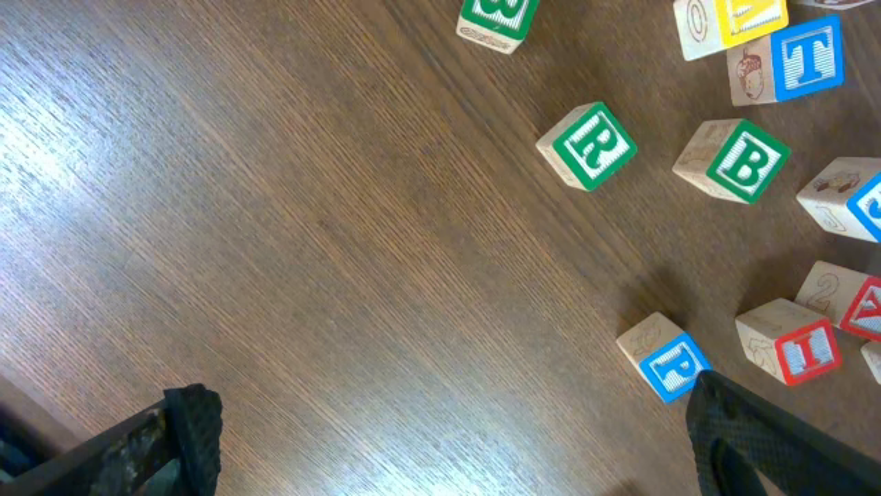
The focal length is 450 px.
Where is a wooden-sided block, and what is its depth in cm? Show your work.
Position in the image: (662, 352)
Edge pixels: (640, 374), (689, 336)
Apparent size = sqrt((689 - 640)^2 + (374 - 336)^2) = 62 px
True size: about 3.2 cm
Distance = focal length * true size / apparent size = 450 * 3.2 / 62 = 23.2 cm
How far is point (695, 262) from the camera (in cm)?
25.0
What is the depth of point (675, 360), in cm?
23.1
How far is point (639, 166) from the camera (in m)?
0.24
